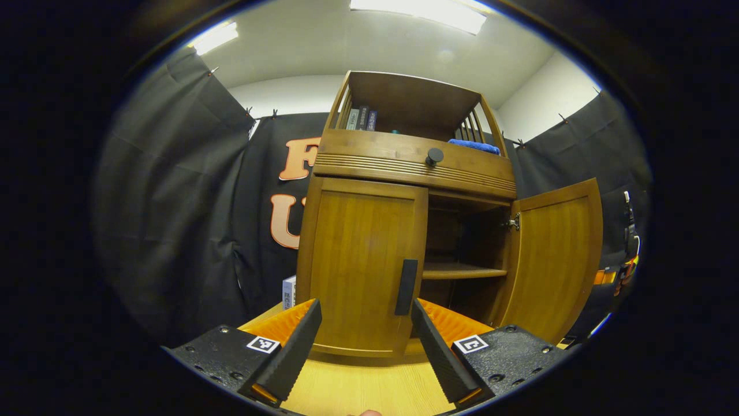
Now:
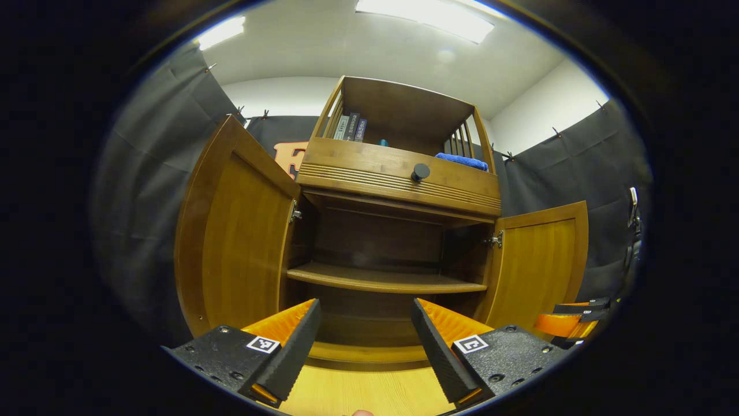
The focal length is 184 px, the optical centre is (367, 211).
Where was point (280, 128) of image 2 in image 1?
[290, 126]
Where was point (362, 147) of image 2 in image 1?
[375, 135]
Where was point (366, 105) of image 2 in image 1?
[375, 98]
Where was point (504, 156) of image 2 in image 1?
[515, 143]
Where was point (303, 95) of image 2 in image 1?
[309, 93]
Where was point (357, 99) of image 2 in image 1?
[365, 92]
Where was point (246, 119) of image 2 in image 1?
[255, 119]
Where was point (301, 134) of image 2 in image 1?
[312, 131]
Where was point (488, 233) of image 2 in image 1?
[504, 217]
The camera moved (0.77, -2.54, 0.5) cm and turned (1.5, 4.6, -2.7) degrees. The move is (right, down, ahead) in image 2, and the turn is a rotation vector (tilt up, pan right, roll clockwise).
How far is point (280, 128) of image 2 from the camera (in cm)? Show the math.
Match in image 1: (290, 126)
Lens distortion: too large to triangulate
Depth ≈ 101.6 cm
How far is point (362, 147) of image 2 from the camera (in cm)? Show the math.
Match in image 1: (375, 135)
Lens distortion: too large to triangulate
Depth ≈ 43.9 cm
